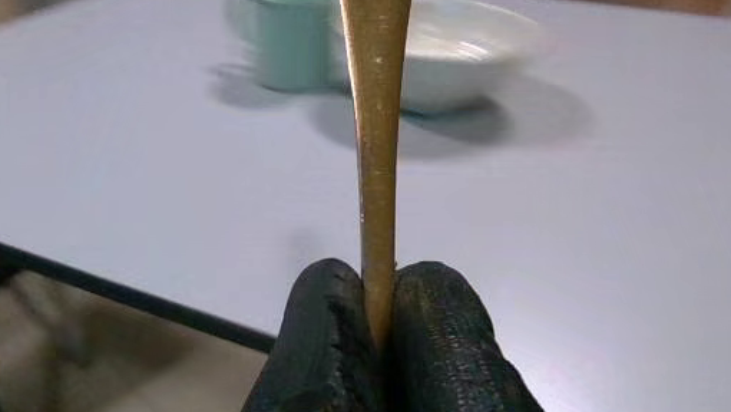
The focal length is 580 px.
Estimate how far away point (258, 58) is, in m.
0.450
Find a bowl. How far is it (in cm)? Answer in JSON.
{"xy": [466, 45], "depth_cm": 46.4}
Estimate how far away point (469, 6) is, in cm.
46.6
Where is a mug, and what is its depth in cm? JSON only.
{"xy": [281, 15], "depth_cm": 43.0}
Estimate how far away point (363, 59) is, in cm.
9.6
